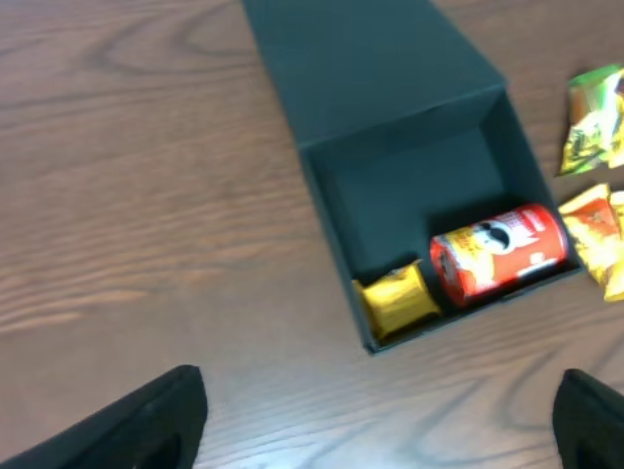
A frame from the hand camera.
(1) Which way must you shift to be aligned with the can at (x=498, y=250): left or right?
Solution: The can at (x=498, y=250)? right.
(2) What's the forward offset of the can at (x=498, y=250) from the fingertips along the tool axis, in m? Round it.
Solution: 0.26 meters more.
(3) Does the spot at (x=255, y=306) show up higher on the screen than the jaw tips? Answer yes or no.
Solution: Yes.
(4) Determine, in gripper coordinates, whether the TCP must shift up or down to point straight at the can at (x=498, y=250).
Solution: It's down in the gripper's frame.
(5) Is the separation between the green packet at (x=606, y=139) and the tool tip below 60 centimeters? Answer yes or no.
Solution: Yes
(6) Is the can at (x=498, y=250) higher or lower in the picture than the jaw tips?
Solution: The can at (x=498, y=250) is higher in the picture.
